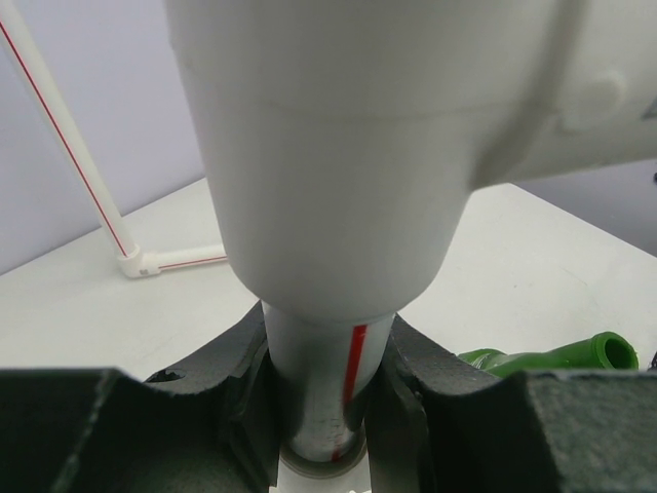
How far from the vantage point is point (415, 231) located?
2.38 inches

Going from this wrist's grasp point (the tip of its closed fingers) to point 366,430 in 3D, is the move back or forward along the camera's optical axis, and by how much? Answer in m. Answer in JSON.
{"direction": "back", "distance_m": 0.033}

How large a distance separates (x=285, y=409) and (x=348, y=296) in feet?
0.174

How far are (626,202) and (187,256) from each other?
0.728 metres

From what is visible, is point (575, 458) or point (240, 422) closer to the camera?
point (575, 458)

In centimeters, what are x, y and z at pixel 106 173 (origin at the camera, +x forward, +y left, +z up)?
(60.6, 34.6, 12.1)

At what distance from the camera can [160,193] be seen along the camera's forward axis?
0.703 m

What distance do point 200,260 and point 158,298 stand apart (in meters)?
0.077

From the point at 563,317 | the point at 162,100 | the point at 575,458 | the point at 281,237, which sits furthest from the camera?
the point at 162,100

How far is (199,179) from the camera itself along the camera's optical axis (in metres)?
0.747

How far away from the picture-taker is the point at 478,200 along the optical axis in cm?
70.3

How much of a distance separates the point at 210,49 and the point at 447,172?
0.108 ft

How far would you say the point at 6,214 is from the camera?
529 millimetres

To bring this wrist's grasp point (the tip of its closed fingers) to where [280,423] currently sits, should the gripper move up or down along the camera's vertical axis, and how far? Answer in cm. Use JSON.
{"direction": "down", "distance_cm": 3.0}

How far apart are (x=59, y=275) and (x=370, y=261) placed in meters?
0.626

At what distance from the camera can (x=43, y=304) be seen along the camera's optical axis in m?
0.521

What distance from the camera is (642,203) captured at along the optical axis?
673 millimetres

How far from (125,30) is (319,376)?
59.9 cm

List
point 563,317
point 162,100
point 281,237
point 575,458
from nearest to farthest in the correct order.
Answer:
point 575,458 < point 281,237 < point 563,317 < point 162,100

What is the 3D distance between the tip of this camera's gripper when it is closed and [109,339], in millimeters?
448

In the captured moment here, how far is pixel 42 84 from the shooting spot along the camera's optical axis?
0.361m

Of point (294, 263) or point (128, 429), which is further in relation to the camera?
point (294, 263)

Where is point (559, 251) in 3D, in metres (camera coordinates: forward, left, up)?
(0.624, -0.353, 0.003)

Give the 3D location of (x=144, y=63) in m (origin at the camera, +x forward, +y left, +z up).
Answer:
(0.559, 0.266, 0.266)

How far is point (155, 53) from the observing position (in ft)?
1.849

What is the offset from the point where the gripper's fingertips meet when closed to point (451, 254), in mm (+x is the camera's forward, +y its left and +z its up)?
(463, -180, 15)

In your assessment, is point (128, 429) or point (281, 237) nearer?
point (128, 429)
